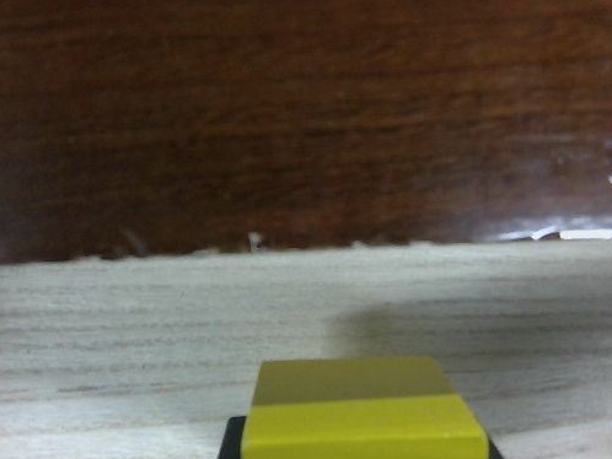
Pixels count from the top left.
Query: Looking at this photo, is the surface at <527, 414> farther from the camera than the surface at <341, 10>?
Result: Yep
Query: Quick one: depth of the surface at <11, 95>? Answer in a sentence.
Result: By my estimate, the surface at <11, 95> is 94 mm from the camera.
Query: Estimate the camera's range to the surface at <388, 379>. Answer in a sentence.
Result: Seen from the camera, the surface at <388, 379> lies at a depth of 139 mm.
